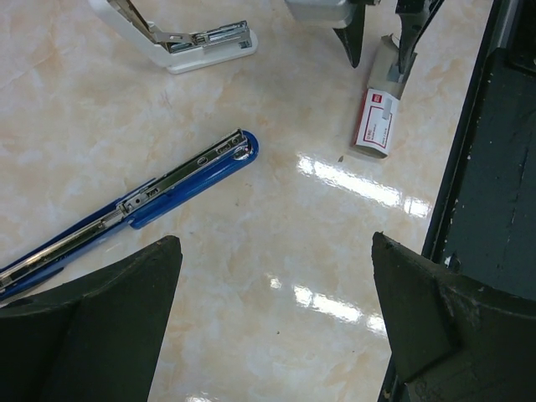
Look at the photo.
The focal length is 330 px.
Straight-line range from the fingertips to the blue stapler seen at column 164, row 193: 19.3 cm.
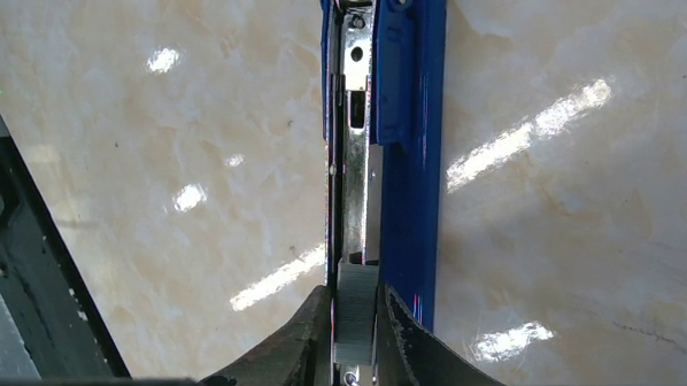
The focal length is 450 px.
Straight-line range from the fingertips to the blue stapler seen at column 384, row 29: 8.1 cm.
